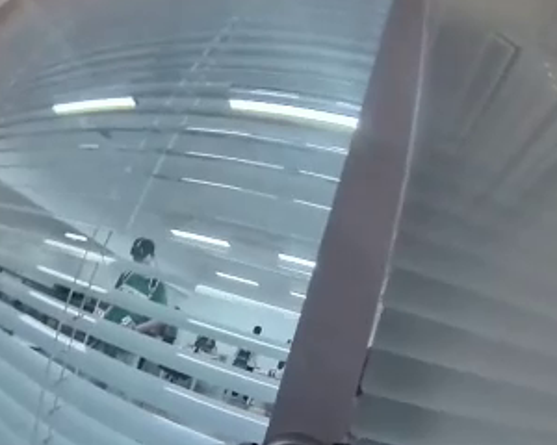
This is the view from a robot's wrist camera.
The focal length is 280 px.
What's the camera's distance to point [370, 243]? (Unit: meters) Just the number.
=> 0.120
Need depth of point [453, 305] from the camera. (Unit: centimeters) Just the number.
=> 13.1
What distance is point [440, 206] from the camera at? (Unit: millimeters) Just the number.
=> 158
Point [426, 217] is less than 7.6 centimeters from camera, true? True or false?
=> False.
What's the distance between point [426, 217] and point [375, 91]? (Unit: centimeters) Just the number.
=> 7.7
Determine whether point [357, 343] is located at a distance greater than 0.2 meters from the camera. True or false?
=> False.
